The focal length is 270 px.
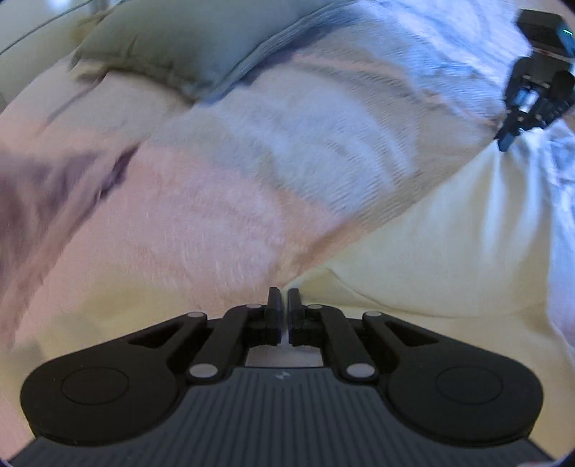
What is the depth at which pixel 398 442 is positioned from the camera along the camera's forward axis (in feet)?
0.120

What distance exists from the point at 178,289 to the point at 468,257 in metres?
0.203

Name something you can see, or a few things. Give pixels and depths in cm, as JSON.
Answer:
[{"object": "fuzzy blanket", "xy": [288, 162], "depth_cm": 21.3}, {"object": "cream cloth", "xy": [431, 244], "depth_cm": 17.1}]

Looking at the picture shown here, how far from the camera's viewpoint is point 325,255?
0.173m

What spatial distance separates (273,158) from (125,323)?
0.167 meters

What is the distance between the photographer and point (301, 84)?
279mm

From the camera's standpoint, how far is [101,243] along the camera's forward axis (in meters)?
0.168

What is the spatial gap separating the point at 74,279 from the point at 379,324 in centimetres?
20.0

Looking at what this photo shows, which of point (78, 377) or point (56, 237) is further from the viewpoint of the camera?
point (56, 237)

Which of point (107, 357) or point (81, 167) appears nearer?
point (107, 357)

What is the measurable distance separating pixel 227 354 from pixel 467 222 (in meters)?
0.202

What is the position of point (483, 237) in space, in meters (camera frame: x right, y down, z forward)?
(0.158, 0.000, 0.172)

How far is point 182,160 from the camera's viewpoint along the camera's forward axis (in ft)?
0.700

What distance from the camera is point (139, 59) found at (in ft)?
0.884

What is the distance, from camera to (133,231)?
0.575 feet

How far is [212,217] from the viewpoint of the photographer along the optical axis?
0.607 ft

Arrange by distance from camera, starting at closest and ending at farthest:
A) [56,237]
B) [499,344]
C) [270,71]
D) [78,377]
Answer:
[78,377] < [499,344] < [56,237] < [270,71]

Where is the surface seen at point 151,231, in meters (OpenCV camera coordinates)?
(-0.097, -0.004, 0.176)
